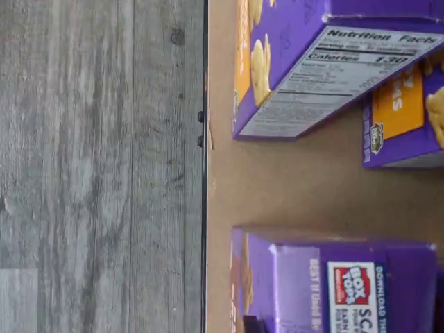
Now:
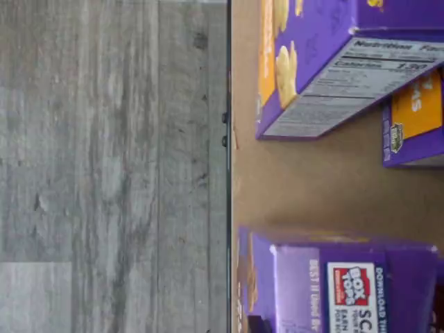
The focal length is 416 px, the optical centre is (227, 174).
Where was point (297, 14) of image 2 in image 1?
[271, 5]
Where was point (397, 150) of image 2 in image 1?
[377, 151]
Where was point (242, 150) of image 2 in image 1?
[218, 151]
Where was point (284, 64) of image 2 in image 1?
[258, 59]
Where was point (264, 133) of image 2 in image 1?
[240, 133]
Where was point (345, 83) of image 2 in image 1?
[320, 78]
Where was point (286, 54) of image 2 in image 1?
[260, 48]
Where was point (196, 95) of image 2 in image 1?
[172, 93]
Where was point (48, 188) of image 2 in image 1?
[14, 190]
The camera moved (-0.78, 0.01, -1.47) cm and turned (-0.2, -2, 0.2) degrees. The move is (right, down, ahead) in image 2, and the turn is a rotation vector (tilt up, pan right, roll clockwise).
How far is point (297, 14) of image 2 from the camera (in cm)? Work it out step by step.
Match in image 1: (271, 5)
Lens distortion: small
With the camera's turn undone = (271, 5) rotated by (0.2, 2, -0.2) degrees = (285, 2)
Disparity in x = 285 - 297 = -12 px
Pixels from centre = 285 - 227 = 58 px
Depth = (focal length · move right - pixels from centre · move ahead) / disparity = (416 · (-0.78) - 58 · (-1.47)) / (-12) = (-324.48 - (-85.26)) / (-12) = -239.22 / (-12) = 19.9 cm
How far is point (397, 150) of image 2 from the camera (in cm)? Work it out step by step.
Match in image 1: (377, 151)
Lens distortion: small
With the camera's turn undone = (377, 151) rotated by (0.2, 2, -0.2) degrees = (394, 149)
Disparity in x = 394 - 397 = -3 px, too small to triangulate
Estimated depth ≈ 31.5 cm
